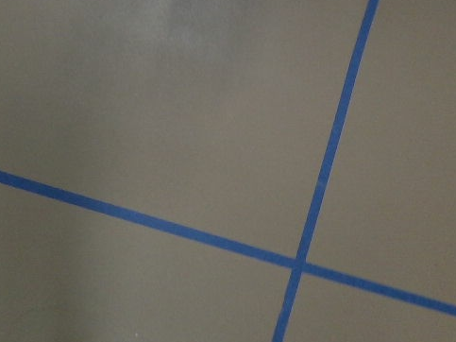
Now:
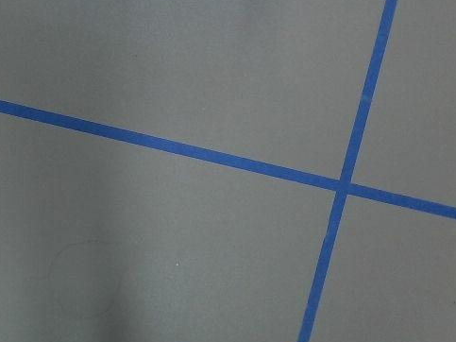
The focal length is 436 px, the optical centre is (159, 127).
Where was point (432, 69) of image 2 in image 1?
[378, 161]
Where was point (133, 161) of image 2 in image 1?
[102, 231]
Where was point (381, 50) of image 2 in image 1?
[334, 141]
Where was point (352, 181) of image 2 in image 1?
[307, 260]
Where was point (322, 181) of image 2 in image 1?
[279, 260]
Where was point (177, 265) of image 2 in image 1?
[138, 337]
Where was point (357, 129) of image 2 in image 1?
[312, 212]
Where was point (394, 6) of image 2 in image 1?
[346, 103]
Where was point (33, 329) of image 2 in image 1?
out of view
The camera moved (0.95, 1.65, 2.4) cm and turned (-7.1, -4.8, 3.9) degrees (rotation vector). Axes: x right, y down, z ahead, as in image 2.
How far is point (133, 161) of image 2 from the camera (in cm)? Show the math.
Same point in image 1: (102, 231)
Lens distortion: small
Corrected for the turn = (102, 231) rotated by (7.1, 4.8, -3.9) degrees = (145, 177)
Shift in y = 177 − 161 = 16 px
Pixels from centre = 177 − 127 = 50 px
Depth = (focal length × move down − pixels from centre × move ahead) ÷ shift = (436 × 1.65 − 50 × 2.4) ÷ 16 = (719.4 − 120) ÷ 16 = 599.4 ÷ 16 = 37.5 cm
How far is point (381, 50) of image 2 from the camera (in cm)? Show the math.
Same point in image 1: (334, 141)
Lens distortion: small
Corrected for the turn = (334, 141) rotated by (7.1, 4.8, -3.9) degrees = (378, 73)
Shift in y = 73 − 50 = 23 px
Pixels from centre = 73 − 127 = -54 px
Depth = (focal length × move down − pixels from centre × move ahead) ÷ shift = (436 × 1.65 − (-54) × 2.4) ÷ 23 = (719.4 − (-129.6)) ÷ 23 = 849 ÷ 23 = 36.9 cm
